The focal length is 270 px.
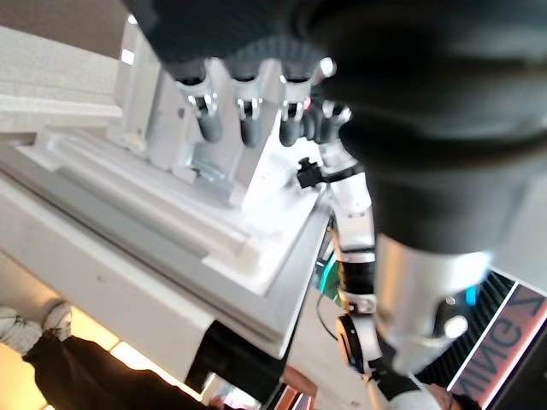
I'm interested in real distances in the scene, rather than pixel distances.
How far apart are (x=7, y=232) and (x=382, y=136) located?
275 millimetres

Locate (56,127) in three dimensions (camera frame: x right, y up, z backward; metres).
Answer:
(-0.220, 0.092, -0.265)

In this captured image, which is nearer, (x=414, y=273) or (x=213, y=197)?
(x=414, y=273)

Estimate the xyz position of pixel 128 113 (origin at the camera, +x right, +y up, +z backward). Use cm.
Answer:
(-14.1, 10.0, -25.0)

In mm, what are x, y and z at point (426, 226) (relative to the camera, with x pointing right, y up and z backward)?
(37, -2, -67)

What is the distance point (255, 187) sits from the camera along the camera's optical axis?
242mm

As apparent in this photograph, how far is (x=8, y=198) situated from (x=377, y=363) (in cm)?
39.0

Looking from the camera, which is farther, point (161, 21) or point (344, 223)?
point (344, 223)

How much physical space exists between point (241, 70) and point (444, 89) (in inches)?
3.82

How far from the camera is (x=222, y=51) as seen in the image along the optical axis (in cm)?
7.3

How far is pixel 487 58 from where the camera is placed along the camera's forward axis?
45mm

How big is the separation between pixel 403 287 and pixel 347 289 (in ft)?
0.915

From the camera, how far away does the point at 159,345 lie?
17.3 cm

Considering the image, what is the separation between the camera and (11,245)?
0.206 m

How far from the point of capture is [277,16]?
0.061 metres

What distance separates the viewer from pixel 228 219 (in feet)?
0.735

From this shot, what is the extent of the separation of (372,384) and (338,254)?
0.159 metres

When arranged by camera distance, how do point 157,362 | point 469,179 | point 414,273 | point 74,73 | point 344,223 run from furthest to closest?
point 74,73 → point 344,223 → point 157,362 → point 414,273 → point 469,179

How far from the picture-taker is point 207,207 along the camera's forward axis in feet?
0.753

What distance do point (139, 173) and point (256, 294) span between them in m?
0.157

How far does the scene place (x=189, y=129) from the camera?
236 millimetres

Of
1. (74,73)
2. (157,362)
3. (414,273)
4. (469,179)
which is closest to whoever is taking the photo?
(469,179)

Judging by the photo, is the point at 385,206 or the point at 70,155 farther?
the point at 70,155
